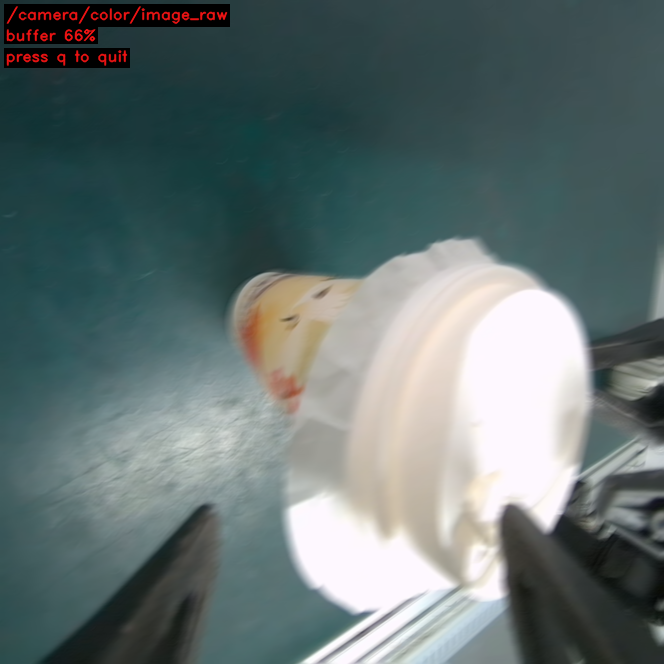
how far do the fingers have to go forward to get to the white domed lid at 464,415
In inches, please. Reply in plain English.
For the fingertips to be even with the white domed lid at 464,415, the arm must advance 0.4 inches.
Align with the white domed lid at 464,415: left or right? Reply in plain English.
Relative to my fingers, the white domed lid at 464,415 is on my right.
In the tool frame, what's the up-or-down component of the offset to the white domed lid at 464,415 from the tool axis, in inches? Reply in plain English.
The gripper's vertical error to the white domed lid at 464,415, expressed in its own frame, is 1.1 inches up.
